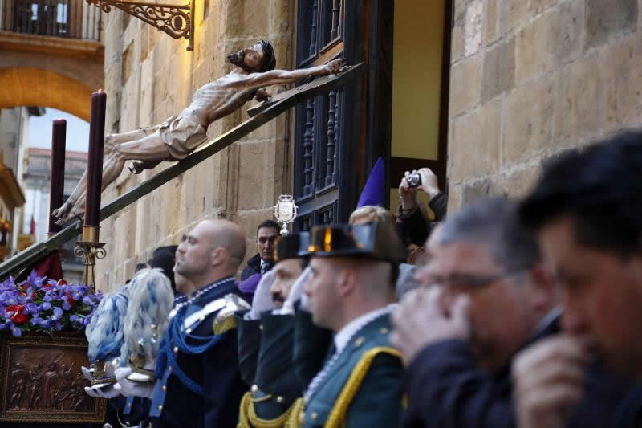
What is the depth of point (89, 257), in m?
11.393
